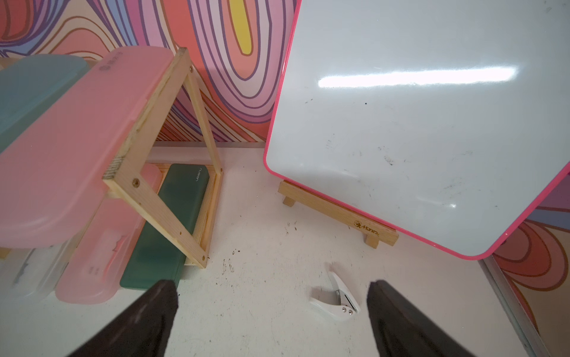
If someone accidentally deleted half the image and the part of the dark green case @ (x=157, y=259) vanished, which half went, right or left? Left
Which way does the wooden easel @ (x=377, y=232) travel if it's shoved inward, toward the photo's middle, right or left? Left
